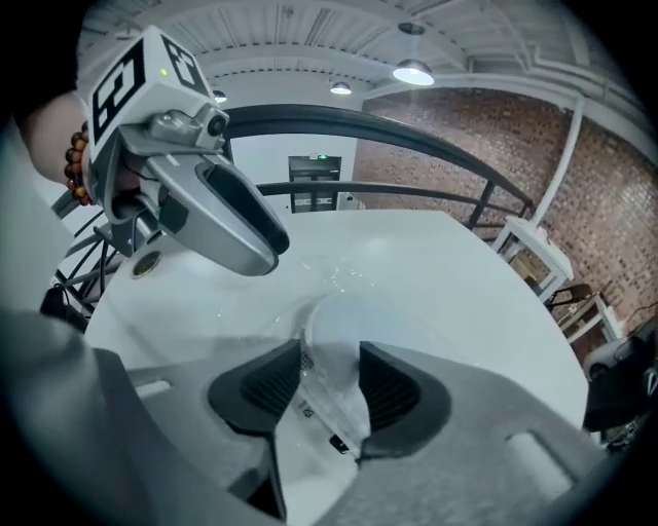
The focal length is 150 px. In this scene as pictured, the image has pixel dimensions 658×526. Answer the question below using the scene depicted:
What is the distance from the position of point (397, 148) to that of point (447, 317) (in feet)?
14.01

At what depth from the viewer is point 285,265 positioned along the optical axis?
0.654 feet

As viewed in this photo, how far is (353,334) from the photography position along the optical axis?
142 millimetres

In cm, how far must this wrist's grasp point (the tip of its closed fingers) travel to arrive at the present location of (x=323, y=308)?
5.3

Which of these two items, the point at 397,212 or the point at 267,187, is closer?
the point at 397,212

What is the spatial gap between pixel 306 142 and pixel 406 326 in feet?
17.99

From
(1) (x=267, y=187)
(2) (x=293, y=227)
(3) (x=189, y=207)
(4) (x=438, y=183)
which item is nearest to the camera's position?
(3) (x=189, y=207)

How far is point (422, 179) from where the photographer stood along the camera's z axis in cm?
265.2

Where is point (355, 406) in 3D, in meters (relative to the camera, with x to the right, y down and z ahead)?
(0.020, 0.109, 0.095)

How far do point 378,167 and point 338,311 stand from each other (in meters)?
4.74

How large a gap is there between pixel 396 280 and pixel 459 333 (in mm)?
101

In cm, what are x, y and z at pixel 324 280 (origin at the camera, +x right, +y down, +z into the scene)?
(-0.6, 1.9, 18.7)

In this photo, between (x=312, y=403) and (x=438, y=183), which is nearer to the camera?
(x=312, y=403)

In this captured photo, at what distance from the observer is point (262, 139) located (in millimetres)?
3535

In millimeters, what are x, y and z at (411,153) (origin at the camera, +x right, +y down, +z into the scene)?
(1774, -2415, 2671)

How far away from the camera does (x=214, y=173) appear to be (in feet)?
0.33

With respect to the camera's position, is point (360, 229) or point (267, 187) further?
point (267, 187)

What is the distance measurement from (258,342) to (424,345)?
0.16 m

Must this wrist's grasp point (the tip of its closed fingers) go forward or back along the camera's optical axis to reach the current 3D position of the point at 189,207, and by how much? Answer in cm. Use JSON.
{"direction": "back", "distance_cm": 4.3}

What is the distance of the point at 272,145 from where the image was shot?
3.75m

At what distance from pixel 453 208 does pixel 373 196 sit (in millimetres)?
2501

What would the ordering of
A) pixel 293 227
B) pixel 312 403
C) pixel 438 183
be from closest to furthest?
pixel 312 403 < pixel 293 227 < pixel 438 183

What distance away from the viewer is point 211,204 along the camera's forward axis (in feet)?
0.23

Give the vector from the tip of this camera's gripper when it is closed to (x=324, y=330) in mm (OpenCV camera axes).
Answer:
(2, 9, 35)

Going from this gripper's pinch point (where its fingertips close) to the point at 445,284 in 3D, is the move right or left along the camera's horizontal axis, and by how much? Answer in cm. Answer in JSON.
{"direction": "right", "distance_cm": 17.6}

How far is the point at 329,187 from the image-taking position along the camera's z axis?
47.2 cm

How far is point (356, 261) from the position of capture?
21.5 centimetres
